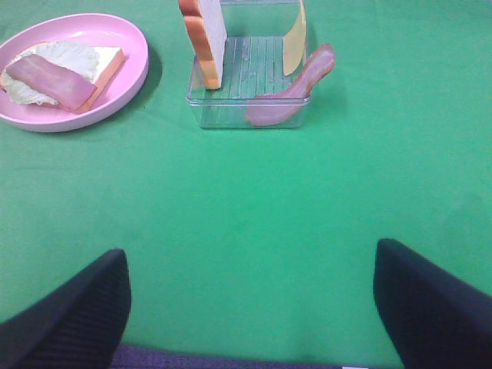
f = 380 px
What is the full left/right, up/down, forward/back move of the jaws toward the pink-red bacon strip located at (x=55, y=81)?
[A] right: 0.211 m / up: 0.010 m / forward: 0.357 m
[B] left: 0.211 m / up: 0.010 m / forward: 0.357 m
[B] left: 0.211 m / up: 0.010 m / forward: 0.357 m
